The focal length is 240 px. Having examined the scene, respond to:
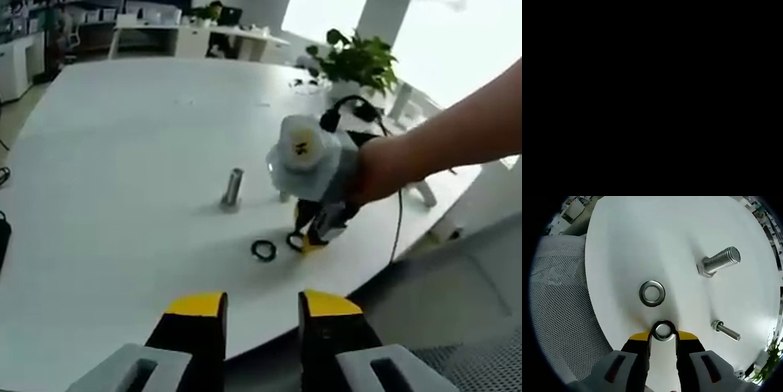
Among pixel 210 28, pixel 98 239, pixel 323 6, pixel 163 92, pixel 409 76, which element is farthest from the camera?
pixel 323 6

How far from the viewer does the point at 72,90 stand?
21.48 inches

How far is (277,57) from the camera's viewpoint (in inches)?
121.69

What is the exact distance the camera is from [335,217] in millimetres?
249

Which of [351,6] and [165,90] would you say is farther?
[351,6]

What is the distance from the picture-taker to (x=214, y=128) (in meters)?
0.53

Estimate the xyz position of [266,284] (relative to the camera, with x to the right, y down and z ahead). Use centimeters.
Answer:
(0.7, 11.2, 29.1)

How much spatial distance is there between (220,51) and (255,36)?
0.95m

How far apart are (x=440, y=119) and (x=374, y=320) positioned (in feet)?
0.85

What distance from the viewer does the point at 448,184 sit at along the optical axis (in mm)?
712

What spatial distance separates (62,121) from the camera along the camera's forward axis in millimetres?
423

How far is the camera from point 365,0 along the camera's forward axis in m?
2.10

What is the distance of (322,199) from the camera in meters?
0.23

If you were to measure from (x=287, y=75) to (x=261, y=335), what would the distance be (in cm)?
119.7

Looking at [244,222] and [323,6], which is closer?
[244,222]

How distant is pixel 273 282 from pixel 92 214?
0.895 feet

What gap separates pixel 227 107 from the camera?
2.111ft

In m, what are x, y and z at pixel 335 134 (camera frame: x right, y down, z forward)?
(0.067, -0.055, 0.208)

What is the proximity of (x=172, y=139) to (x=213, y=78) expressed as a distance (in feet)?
1.60

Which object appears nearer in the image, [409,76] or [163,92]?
[163,92]

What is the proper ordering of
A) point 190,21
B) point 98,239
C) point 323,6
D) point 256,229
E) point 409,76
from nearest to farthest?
point 98,239 → point 256,229 → point 409,76 → point 190,21 → point 323,6

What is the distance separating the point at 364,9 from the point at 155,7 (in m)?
3.82

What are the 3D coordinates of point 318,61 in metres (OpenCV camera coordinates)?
(0.237, -0.553, 0.870)
